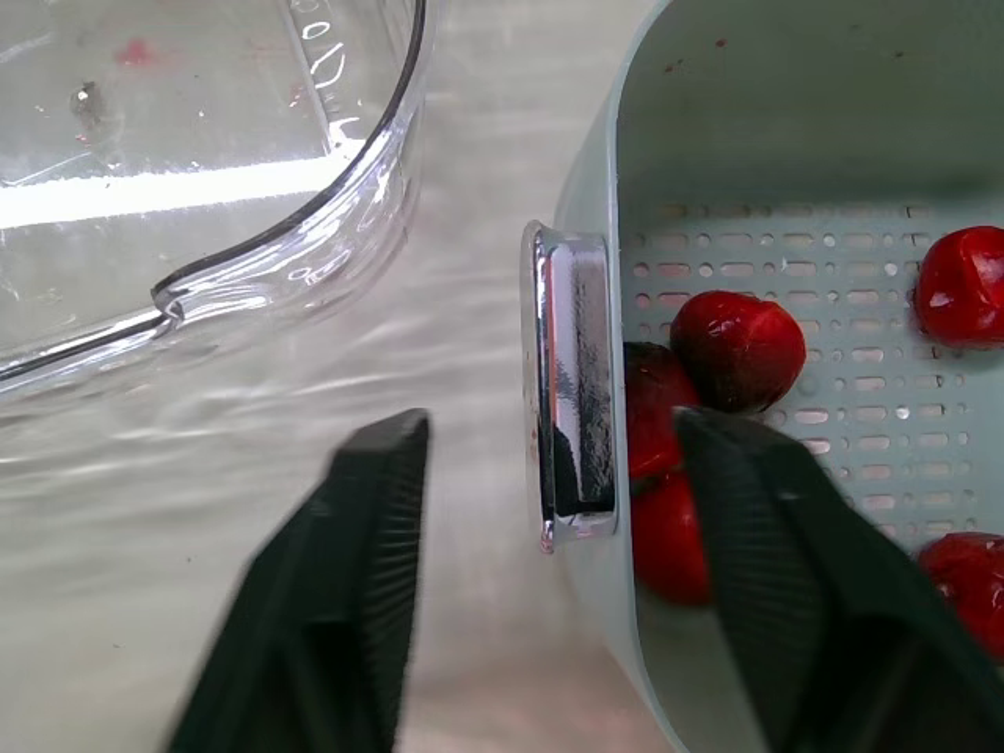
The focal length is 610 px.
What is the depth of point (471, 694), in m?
0.143
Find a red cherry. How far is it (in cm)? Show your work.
Pixel: (738, 344)
Edges: (708, 292), (774, 401)
Size in pixels = √((774 − 708)² + (401 − 292)²) = 127 px
Physical size ≈ 3.2 cm
Distance from the camera = focal length × physical size / size in pixels = 610 × 3.2 / 127 = 15.4 cm
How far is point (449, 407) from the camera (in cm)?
15.0
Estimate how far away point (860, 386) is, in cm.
15.8
